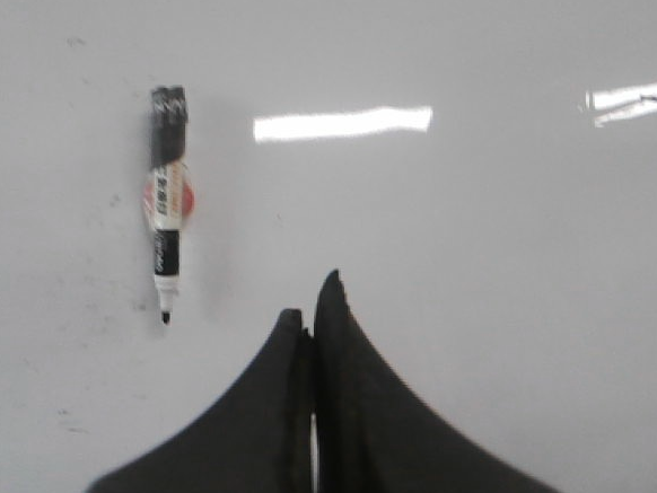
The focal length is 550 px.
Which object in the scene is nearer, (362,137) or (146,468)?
(146,468)

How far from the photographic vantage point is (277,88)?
0.345 metres

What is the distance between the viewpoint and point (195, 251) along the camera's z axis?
1.164 ft

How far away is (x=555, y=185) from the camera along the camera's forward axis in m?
0.394

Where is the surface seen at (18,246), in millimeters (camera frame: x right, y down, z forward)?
(-188, 0, 335)

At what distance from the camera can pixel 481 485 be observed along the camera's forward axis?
0.062 m

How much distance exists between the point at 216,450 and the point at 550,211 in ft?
1.225

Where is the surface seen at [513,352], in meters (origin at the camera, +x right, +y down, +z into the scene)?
(0.133, 0.076, 0.409)

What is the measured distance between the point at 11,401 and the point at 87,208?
130 mm

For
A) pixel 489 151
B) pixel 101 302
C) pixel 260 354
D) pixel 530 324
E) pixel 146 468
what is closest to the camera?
pixel 146 468

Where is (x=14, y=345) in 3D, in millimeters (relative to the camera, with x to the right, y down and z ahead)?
(-194, 61, 344)

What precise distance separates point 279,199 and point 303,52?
9.4cm

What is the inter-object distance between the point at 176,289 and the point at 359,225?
127 mm

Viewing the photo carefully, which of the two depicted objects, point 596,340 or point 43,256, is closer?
point 43,256

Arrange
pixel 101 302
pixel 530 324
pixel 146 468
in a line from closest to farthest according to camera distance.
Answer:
pixel 146 468
pixel 101 302
pixel 530 324

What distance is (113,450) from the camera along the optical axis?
36.5cm

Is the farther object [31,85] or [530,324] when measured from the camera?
[530,324]

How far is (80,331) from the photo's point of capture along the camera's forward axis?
13.76 inches

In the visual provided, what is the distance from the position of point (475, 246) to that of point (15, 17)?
322 mm

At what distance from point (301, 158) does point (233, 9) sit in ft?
0.326

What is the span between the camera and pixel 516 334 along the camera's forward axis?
0.407 m

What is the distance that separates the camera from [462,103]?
36.9cm

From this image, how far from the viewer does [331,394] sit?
0.098m
